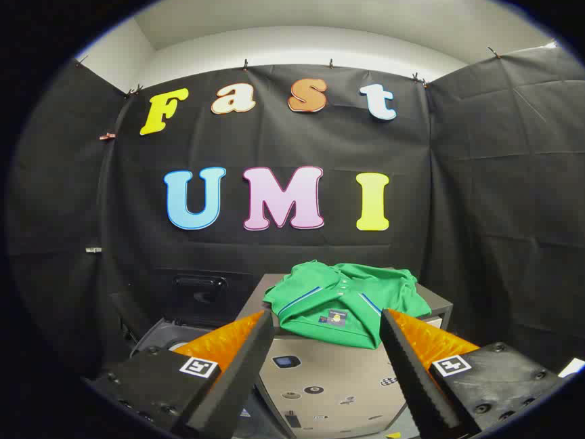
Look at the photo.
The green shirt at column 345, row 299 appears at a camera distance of thirty-five centimetres.
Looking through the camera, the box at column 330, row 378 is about thirty-three centimetres away.
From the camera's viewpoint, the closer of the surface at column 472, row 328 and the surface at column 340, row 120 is the surface at column 472, row 328.
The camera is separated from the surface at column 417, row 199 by ninety-nine centimetres.
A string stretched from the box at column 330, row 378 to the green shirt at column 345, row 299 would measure twenty centimetres.
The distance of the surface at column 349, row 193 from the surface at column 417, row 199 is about thirty-seven centimetres.
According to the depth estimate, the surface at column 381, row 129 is ninety-nine centimetres from the camera.
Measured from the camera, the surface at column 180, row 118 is ninety-nine centimetres away.
